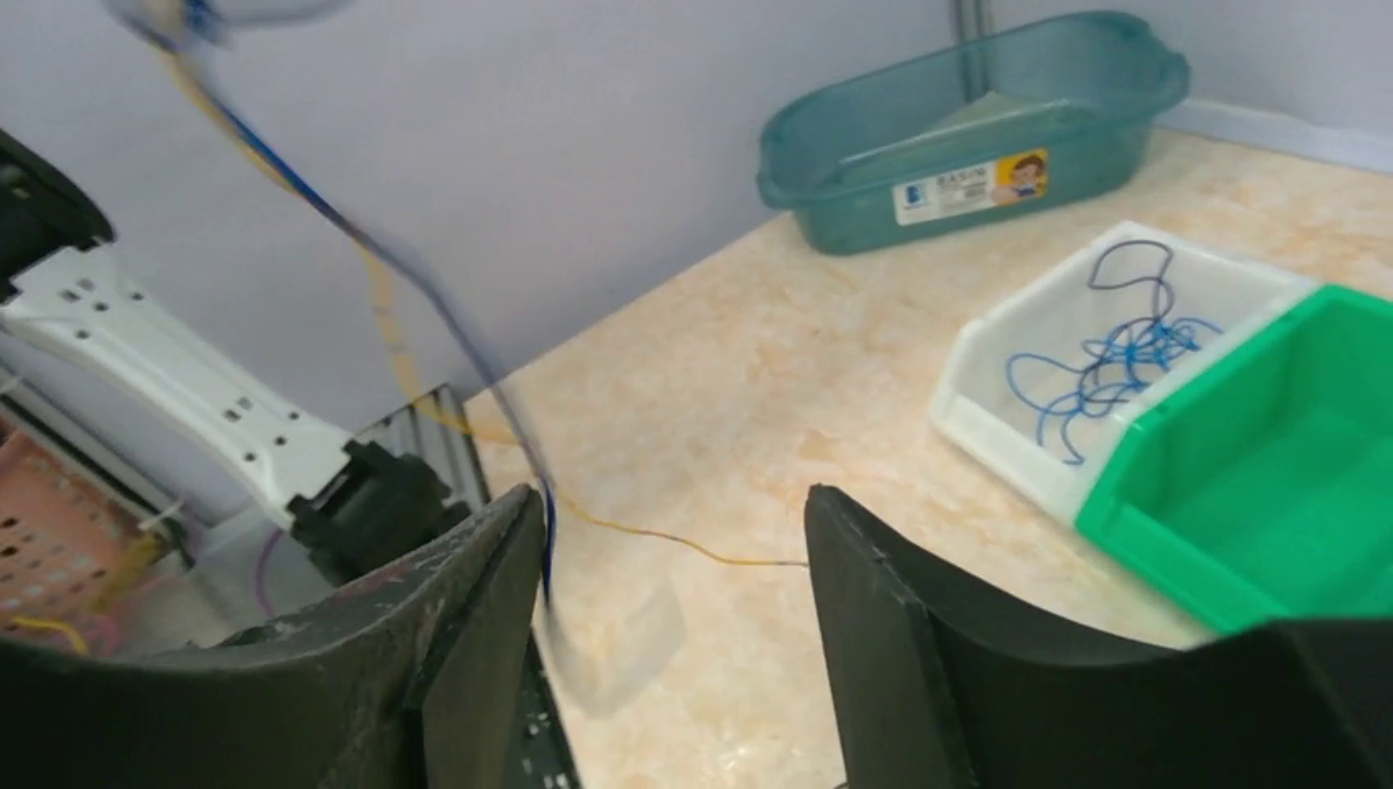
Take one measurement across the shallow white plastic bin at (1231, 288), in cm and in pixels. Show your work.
True span ≈ 18.3 cm
Edges: (982, 461), (1201, 247)
Apparent span = √((1201 - 982)² + (461 - 247)²) = 306 px
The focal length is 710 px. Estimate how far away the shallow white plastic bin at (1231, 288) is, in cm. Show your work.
Distance = focal length · true span / apparent span = 710 · 18.3 / 306 = 42.5 cm
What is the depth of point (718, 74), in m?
0.74
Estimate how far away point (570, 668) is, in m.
0.47
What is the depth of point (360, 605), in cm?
8.3
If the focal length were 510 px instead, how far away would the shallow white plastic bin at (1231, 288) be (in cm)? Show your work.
Distance = focal length · true span / apparent span = 510 · 18.3 / 306 = 30.5 cm
